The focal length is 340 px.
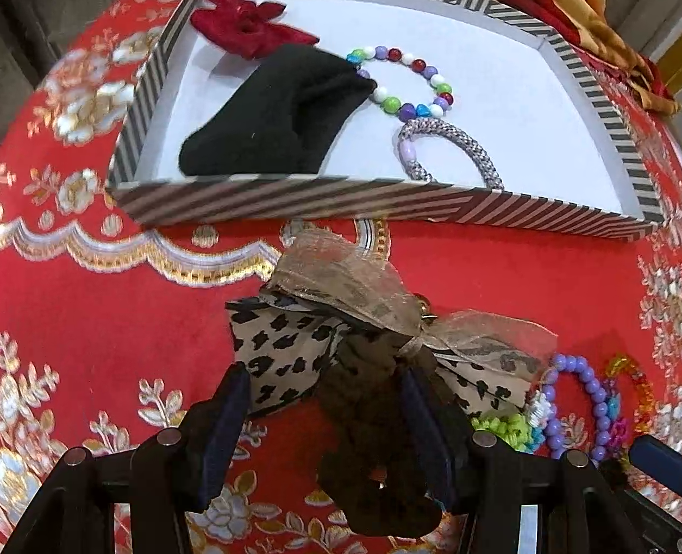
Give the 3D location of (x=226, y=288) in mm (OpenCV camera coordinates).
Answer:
(-48, 5, 135)

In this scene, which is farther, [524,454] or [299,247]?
[299,247]

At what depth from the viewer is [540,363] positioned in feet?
0.397

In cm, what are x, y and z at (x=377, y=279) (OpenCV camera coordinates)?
(1.3, 0.1, 11.8)

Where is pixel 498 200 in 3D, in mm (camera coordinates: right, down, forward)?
(68, -33, 131)

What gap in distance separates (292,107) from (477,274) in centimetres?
11.4

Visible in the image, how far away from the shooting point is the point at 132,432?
0.362 feet

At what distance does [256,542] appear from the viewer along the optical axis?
10.4cm

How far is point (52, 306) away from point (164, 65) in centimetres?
14.1

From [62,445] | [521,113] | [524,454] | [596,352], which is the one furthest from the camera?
[521,113]

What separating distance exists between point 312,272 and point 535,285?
0.125 metres

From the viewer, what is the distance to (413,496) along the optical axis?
0.300 ft

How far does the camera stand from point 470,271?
15.4 centimetres

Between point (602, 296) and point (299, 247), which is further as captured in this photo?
point (602, 296)

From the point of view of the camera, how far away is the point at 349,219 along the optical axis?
152 millimetres

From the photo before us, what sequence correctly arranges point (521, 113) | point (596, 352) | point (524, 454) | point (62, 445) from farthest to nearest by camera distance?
point (521, 113)
point (596, 352)
point (62, 445)
point (524, 454)

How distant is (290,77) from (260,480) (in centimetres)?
17.0

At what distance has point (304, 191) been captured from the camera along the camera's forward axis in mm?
122

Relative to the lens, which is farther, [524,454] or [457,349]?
[457,349]

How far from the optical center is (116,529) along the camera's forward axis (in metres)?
0.093

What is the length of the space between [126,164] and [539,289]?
8.25 inches

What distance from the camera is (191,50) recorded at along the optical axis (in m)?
0.174

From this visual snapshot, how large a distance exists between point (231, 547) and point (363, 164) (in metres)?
0.189
